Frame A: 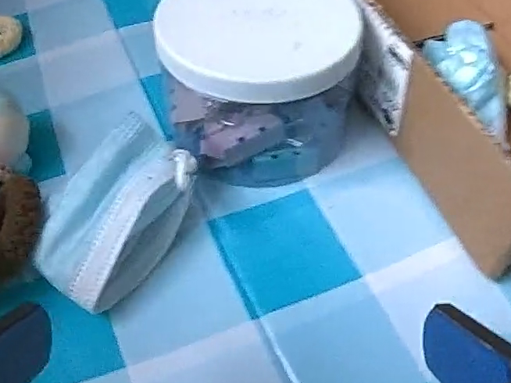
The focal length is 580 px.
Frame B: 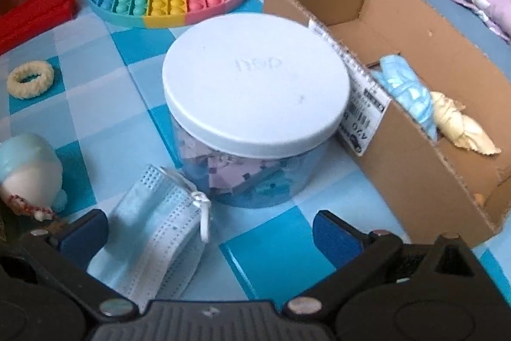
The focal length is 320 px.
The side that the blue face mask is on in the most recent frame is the left.
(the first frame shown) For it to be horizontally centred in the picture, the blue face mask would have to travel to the right.
